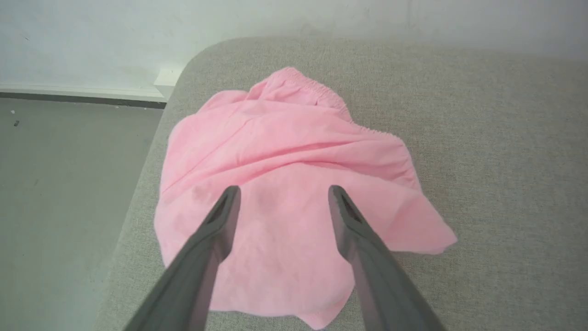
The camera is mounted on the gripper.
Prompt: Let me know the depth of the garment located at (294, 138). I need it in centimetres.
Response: Estimated at 15.3 centimetres.

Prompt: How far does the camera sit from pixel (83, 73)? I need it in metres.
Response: Close to 0.702 metres.

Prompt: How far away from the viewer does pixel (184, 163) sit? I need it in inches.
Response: Somewhere near 6.9 inches.

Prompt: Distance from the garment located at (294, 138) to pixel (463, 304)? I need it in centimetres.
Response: It comes to 17.0 centimetres.

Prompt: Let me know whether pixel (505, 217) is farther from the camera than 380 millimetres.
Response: no

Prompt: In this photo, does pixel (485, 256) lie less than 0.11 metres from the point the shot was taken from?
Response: no

